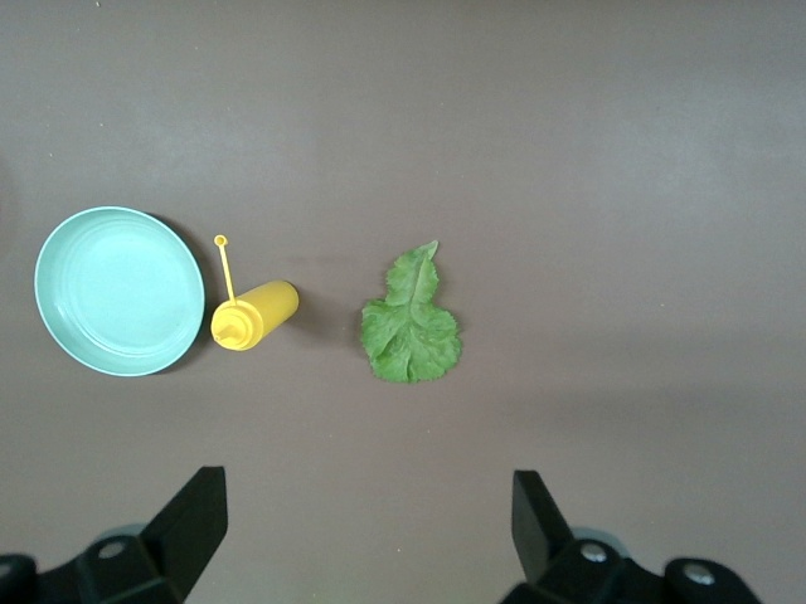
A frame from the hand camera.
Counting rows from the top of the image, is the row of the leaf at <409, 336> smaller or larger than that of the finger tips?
The row number is smaller for the leaf at <409, 336>.

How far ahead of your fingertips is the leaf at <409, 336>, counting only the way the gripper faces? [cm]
The leaf at <409, 336>: 40.9 cm.

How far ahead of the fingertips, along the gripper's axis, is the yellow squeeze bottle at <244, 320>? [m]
The yellow squeeze bottle at <244, 320> is 0.272 m ahead.

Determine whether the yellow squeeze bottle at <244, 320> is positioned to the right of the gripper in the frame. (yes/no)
no

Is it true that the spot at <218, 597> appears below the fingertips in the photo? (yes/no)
Yes.

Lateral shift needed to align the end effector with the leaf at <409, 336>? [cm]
Roughly 1.9 cm to the right for the leaf at <409, 336>.

